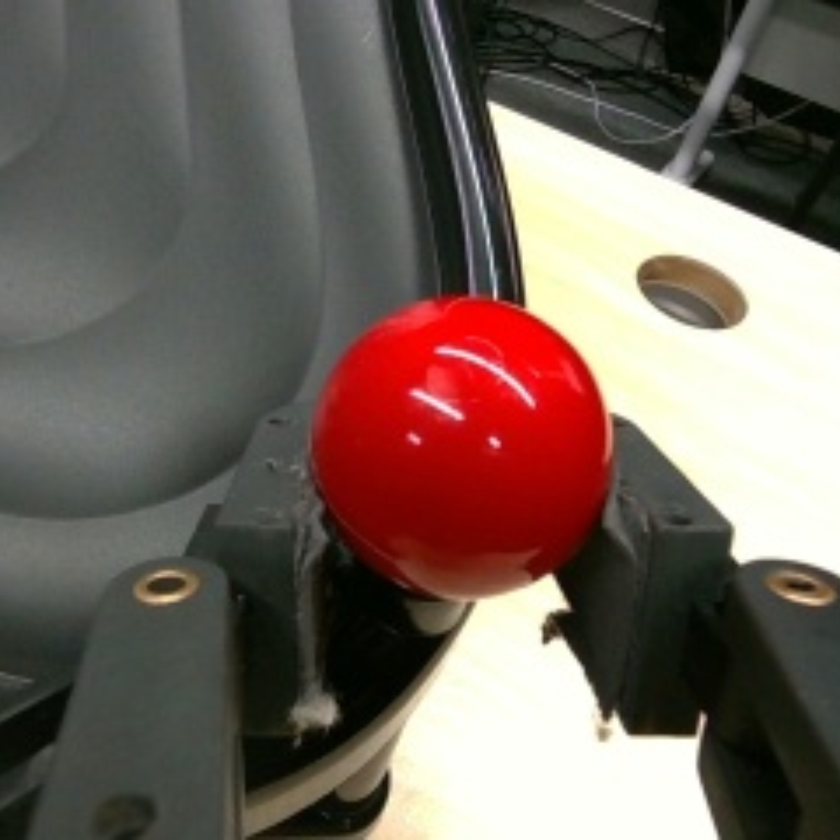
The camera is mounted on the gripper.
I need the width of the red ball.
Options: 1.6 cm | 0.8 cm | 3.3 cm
3.3 cm

